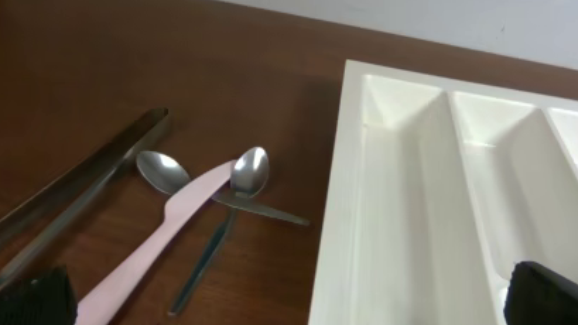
Operator: Which direction, left or right, would a camera pan that heads toward the pink knife located at 99,304?
(A) left
(B) right
Robot: A
Operator: To narrow the gap between the pink knife located at 99,304 and the spoon located at 250,173 by nudging only the spoon located at 250,173, which side of the spoon located at 250,173 do you touch, left or right, in the camera's view?
(A) right
(B) left
Robot: A
